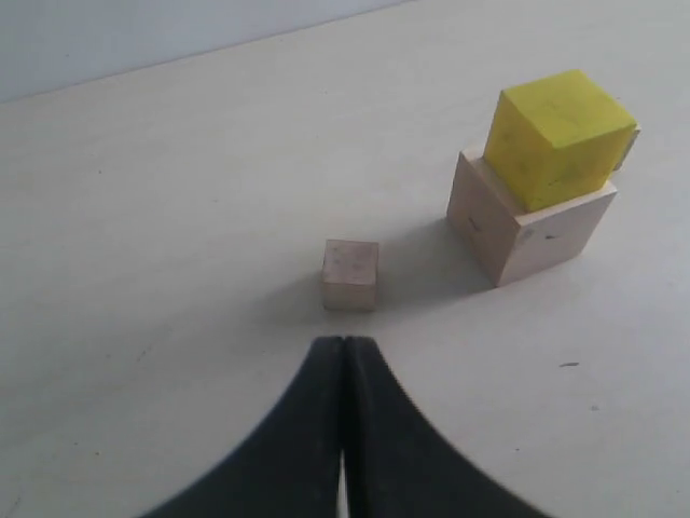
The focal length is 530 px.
Question: To move the view from the yellow cube at [562, 134] over to the smallest cube at [350, 261], should the frame pan right or left?
Answer: Left

Question: Assuming the lens faces south, is the yellow cube at [562, 134] west or east of the smallest cube at [350, 261]?
Answer: West

Question: If a banner gradually covered the image from the bottom up, which of the small cube at [513, 243] or the yellow cube at [562, 134] would be hidden first?
Answer: The small cube

